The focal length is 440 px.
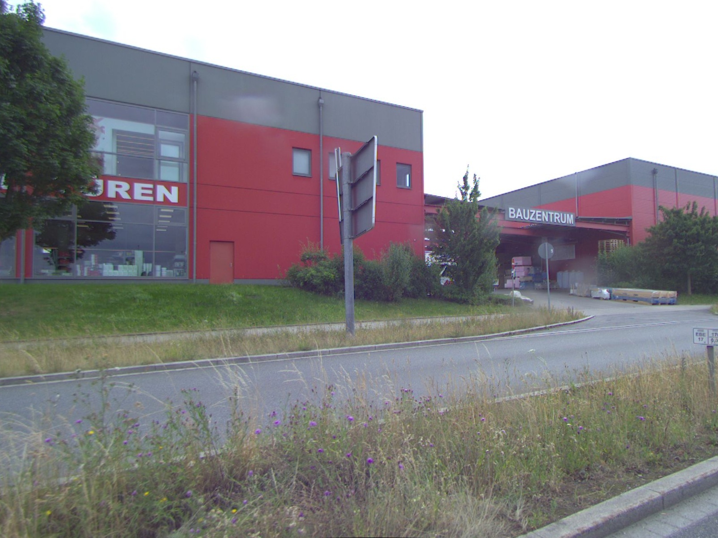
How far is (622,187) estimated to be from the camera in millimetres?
38422

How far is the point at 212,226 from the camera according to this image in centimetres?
2265

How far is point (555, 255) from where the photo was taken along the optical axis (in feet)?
147

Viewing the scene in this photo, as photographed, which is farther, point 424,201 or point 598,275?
point 598,275

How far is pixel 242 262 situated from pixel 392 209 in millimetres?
9633

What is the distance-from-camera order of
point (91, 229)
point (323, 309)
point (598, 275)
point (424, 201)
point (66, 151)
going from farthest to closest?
point (598, 275) > point (91, 229) > point (424, 201) > point (323, 309) > point (66, 151)

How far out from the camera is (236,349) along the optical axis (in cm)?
882

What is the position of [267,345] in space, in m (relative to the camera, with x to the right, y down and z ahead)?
(-1.88, 1.51, 9.17)

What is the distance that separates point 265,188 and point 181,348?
1492 cm

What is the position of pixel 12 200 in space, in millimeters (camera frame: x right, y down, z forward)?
(-10230, -1937, 13492)

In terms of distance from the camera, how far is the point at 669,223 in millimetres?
29102

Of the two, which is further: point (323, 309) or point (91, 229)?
point (91, 229)

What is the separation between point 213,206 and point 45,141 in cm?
960

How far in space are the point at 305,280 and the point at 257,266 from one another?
3581 mm

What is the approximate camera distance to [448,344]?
978 cm

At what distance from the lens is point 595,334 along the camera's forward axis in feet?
36.9

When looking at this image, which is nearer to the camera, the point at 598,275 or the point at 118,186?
the point at 118,186

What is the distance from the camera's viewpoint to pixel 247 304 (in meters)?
17.0

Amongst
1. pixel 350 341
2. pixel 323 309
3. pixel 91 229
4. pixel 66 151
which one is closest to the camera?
pixel 350 341

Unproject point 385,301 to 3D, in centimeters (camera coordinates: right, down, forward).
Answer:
(121, 143, 2001)

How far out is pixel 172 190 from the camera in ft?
72.0

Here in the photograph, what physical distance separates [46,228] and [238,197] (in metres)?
15.8

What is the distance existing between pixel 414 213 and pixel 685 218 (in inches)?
720
